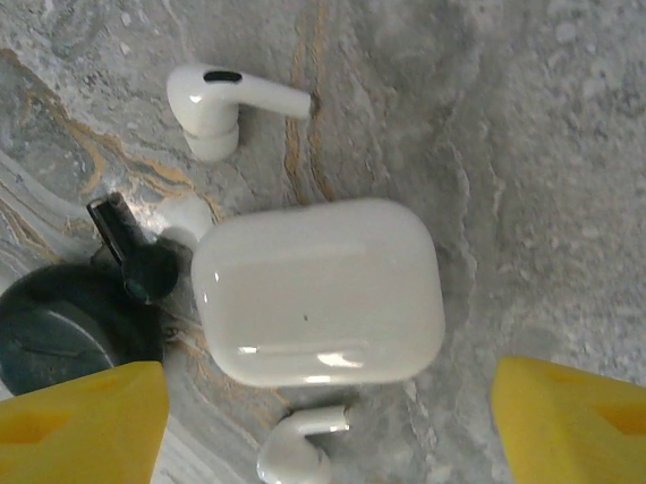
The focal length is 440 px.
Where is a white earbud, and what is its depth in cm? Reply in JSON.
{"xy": [206, 93], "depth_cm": 9.4}
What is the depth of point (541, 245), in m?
0.11
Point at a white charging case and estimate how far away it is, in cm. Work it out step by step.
Pixel: (320, 294)
Edges: (201, 313), (439, 282)
Size in the image = √((439 − 201)² + (313 − 282)²) = 240 px
Real size ≈ 5.8 cm
Depth = focal length × real size ÷ size in the image = 440 × 5.8 ÷ 240 = 10.6 cm
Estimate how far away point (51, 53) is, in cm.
11.3
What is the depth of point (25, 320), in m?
0.12
